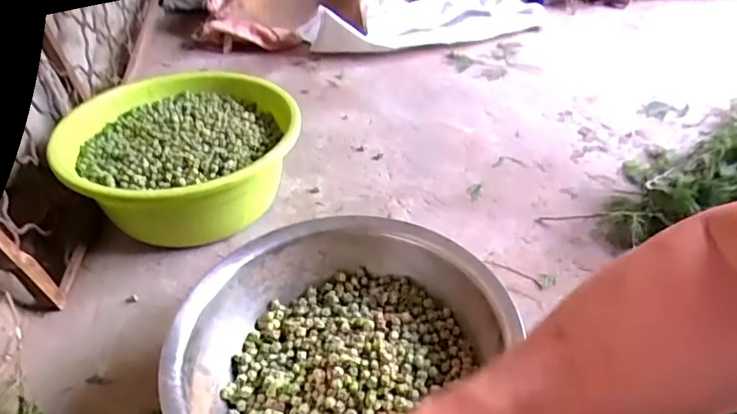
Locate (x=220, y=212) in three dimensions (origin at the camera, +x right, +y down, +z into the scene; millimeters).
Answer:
(-261, 10, 925)

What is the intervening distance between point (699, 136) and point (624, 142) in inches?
6.92

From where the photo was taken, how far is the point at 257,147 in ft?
3.226

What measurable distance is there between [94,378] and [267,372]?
26.0cm

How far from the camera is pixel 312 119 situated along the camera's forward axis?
4.346 feet

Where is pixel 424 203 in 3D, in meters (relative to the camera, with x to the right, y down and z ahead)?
(0.115, -0.006, 1.079)

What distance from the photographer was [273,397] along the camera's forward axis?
71.1 centimetres

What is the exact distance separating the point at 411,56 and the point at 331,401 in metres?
1.277

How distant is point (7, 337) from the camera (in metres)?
0.808

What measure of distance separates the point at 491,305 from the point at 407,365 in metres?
0.142

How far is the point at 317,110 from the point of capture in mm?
1351

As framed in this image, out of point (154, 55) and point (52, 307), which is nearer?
point (52, 307)

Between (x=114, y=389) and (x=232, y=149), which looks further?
(x=232, y=149)

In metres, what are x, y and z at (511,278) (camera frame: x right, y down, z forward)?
(0.247, 0.123, 0.907)

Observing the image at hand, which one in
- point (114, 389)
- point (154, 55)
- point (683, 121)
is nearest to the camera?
point (114, 389)

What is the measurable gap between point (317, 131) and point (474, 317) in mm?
696

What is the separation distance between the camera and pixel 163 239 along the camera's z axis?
96.7 cm

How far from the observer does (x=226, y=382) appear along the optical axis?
734 mm

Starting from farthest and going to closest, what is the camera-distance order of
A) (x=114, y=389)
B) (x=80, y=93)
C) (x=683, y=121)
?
(x=683, y=121) > (x=80, y=93) > (x=114, y=389)

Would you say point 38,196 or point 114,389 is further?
point 38,196

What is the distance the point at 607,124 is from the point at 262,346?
103.2 cm

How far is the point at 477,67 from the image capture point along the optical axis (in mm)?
1582

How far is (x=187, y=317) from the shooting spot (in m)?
0.684
